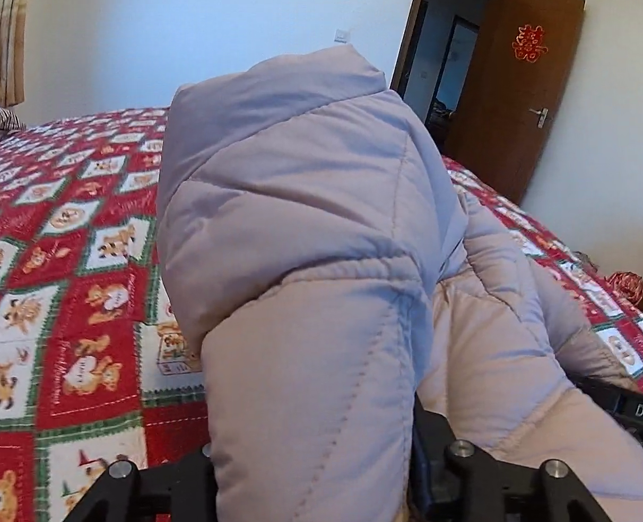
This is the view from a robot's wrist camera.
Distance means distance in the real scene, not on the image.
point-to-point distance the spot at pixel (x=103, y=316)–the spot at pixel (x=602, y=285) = 717 mm
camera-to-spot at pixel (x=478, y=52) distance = 2157 mm
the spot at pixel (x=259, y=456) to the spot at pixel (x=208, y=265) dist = 48 mm
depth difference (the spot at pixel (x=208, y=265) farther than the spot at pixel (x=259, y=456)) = 23 mm
